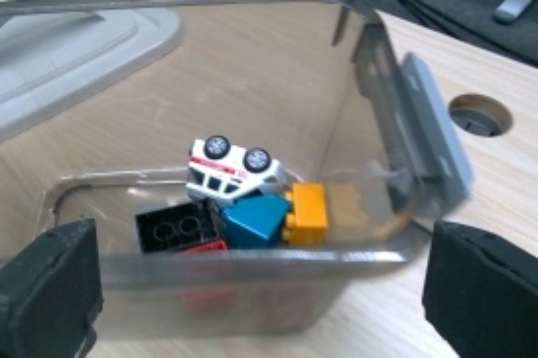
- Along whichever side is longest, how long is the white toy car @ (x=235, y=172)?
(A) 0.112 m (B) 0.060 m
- B
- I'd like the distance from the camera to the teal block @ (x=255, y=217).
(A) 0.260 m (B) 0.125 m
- A
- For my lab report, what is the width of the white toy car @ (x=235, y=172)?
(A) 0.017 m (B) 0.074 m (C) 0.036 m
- C
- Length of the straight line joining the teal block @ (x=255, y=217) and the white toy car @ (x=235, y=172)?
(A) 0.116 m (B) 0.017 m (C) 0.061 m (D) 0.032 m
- D
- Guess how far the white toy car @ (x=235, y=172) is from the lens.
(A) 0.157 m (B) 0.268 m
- B
